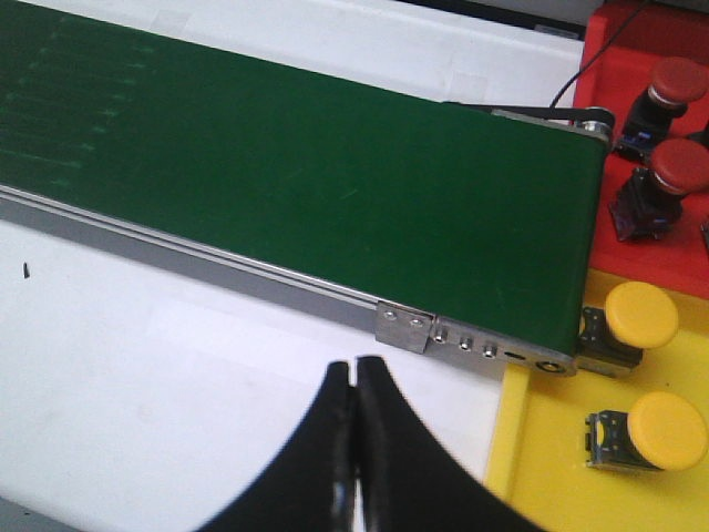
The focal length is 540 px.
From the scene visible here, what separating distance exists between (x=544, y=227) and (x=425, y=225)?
0.071 meters

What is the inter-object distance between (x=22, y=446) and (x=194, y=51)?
28.7 cm

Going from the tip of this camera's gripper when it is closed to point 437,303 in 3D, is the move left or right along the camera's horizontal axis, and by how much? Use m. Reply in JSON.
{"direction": "right", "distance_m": 0.046}

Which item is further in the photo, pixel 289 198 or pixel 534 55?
pixel 534 55

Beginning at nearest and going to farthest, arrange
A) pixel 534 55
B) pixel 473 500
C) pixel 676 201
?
pixel 473 500 → pixel 676 201 → pixel 534 55

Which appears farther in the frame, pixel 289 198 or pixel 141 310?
pixel 141 310

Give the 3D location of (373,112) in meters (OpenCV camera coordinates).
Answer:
(0.016, -0.095, 0.369)

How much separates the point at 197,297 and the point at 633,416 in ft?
0.917

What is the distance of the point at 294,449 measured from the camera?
0.080 meters

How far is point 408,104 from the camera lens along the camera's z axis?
0.371 metres

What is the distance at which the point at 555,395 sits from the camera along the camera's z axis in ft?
1.157

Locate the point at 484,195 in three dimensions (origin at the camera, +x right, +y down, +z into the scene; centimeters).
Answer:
(8.3, -3.6, 34.0)

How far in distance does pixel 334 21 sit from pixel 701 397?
41.6cm

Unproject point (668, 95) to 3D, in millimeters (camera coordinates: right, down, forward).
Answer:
(210, -104, 363)

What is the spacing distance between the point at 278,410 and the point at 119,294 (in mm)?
144

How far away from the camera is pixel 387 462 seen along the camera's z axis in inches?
2.97

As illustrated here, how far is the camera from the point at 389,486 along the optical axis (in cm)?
7.0

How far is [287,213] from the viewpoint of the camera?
1.103ft

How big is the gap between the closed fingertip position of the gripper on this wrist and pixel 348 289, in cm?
19.9

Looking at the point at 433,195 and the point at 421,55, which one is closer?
the point at 433,195

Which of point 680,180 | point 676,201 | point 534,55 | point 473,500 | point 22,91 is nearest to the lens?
point 473,500

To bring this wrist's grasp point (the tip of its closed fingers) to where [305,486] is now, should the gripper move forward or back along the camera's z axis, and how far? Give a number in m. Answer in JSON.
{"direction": "back", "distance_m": 0.046}

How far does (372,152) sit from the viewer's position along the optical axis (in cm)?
35.5

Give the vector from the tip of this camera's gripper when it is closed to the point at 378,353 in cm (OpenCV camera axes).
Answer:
(1.6, 3.6, 25.4)

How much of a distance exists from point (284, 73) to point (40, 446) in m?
0.291

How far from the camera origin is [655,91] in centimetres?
37.0

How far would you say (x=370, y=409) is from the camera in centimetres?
9.0
